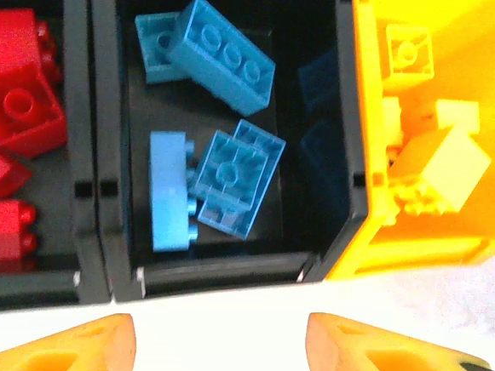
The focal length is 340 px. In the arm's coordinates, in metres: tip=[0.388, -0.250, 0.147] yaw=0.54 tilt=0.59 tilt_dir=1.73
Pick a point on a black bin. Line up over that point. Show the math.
Black bin: pixel (222, 276)
Going straight down, the gripper lands at: (179, 286)
Error right in the image ≈ 0.024 m
Error up in the image ≈ 0.005 m
Image right, in the arm's axes = (cos(yaw), sin(yaw)) = (cos(0.54), sin(0.54)) = (0.858, 0.514)
Image up, in the arm's axes = (-sin(yaw), cos(yaw)) = (-0.514, 0.858)
Move = error right * image right + error up * image up = 0.024 * (0.858, 0.514) + 0.005 * (-0.514, 0.858) = (0.018, 0.017) m
New position = tip + move = (0.388, -0.250) + (0.018, 0.017) = (0.406, -0.233) m
Distance to move = sqrt(0.018^2 + 0.017^2) = 0.025 m
Lined up before moving (within 0.02 m)? 0.025 >= 0.02, so no
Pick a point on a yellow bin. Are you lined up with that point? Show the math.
Yellow bin: pixel (427, 252)
Going straight down, the gripper lands at: (179, 286)
Error right in the image ≈ 0.156 m
Error up in the image ≈ 0.016 m
Image right, in the arm's axes = (cos(yaw), sin(yaw)) = (cos(0.54), sin(0.54)) = (0.858, 0.514)
Image up, in the arm's axes = (-sin(yaw), cos(yaw)) = (-0.514, 0.858)
Move = error right * image right + error up * image up = 0.156 * (0.858, 0.514) + 0.016 * (-0.514, 0.858) = (0.126, 0.094) m
New position = tip + move = (0.388, -0.250) + (0.126, 0.094) = (0.514, -0.156) m
Distance to move = sqrt(0.126^2 + 0.094^2) = 0.157 m
Lined up (within 0.02 m)? 0.157 >= 0.02, so no
